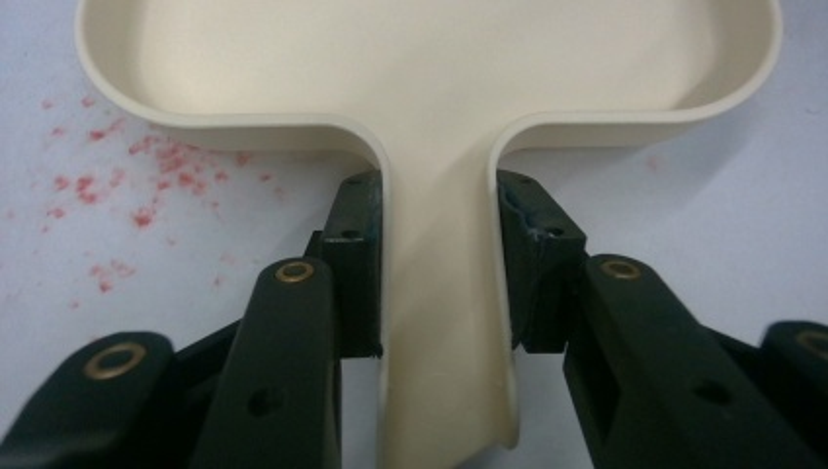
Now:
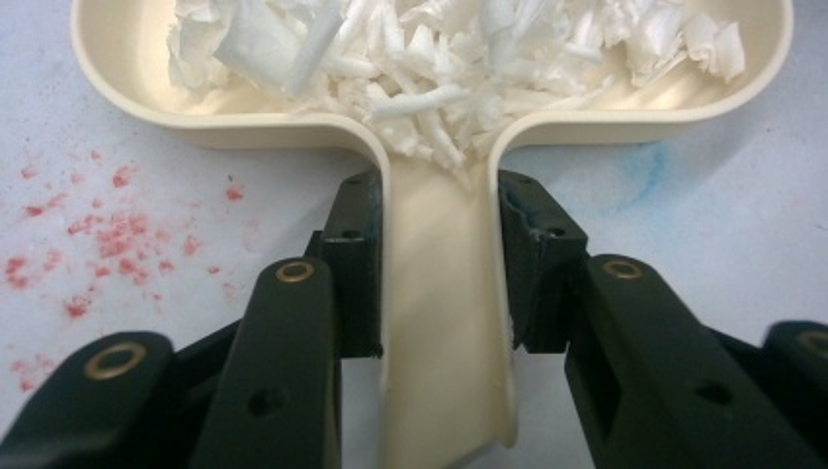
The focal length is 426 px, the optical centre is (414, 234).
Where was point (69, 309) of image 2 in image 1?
[136, 220]
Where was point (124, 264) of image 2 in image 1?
[182, 177]
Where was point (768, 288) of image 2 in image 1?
[766, 165]
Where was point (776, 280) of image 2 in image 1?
[772, 158]
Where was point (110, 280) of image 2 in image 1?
[171, 192]
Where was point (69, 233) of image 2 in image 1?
[130, 153]
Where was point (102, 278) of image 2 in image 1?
[164, 190]
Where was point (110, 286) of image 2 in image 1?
[172, 197]
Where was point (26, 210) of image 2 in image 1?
[89, 134]
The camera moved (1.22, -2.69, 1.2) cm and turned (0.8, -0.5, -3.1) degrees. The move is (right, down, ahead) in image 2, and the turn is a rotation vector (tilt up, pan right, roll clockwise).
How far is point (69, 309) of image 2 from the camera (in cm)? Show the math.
In image 1: (136, 220)
Lens distortion: small
With the camera's turn undone = (136, 220) rotated by (-0.8, 0.5, 3.1) degrees = (142, 211)
Disparity in y = 211 - 309 = -98 px
Pixels from centre = 211 - 234 = -23 px
Depth = (focal length × move down - pixels from centre × move ahead) / disparity = (426 × (-2.69) - (-23) × 1.2) / (-98) = (-1145.94 - (-27.6)) / (-98) = -1118.34 / (-98) = 11.4 cm
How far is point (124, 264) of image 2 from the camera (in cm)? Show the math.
In image 1: (182, 177)
Lens distortion: small
With the camera's turn undone = (182, 177) rotated by (-0.8, 0.5, 3.1) degrees = (190, 171)
Disparity in y = 171 - 264 = -93 px
Pixels from centre = 171 - 234 = -63 px
Depth = (focal length × move down - pixels from centre × move ahead) / disparity = (426 × (-2.69) - (-63) × 1.2) / (-93) = (-1145.94 - (-75.6)) / (-93) = -1070.34 / (-93) = 11.5 cm
